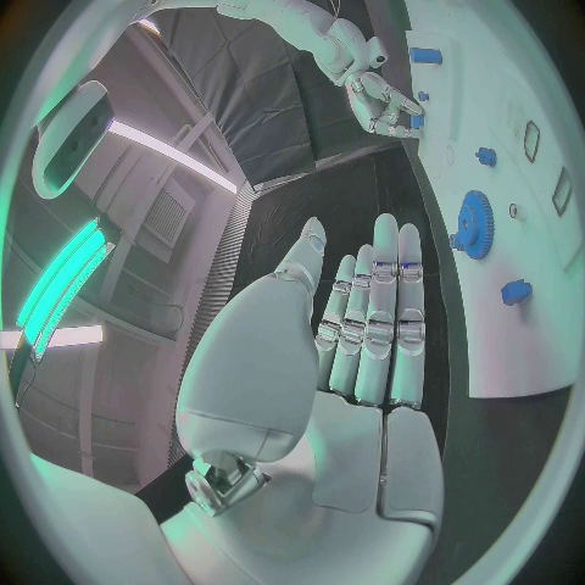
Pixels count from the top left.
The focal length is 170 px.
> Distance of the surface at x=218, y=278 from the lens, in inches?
~58.2 in
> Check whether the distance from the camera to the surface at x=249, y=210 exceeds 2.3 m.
no
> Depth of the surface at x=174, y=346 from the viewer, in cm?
~158.3 cm
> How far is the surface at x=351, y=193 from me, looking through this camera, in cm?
~89.7 cm
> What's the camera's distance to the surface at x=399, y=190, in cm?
~72.4 cm
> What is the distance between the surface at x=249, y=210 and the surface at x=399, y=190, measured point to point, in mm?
~1332 mm
